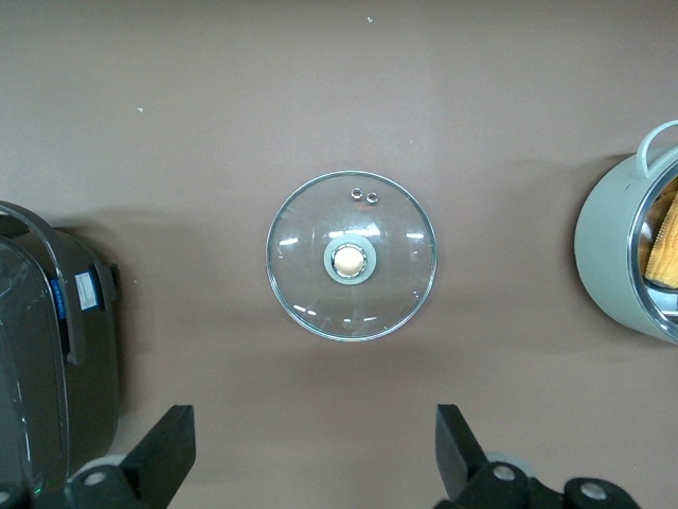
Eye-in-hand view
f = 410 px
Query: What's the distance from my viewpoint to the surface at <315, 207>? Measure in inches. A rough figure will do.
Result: The camera is separated from the surface at <315, 207> by 22 in.
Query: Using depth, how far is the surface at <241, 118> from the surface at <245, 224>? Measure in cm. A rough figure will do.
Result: In the real scene, the surface at <241, 118> and the surface at <245, 224> are separated by 15 cm, point to point.
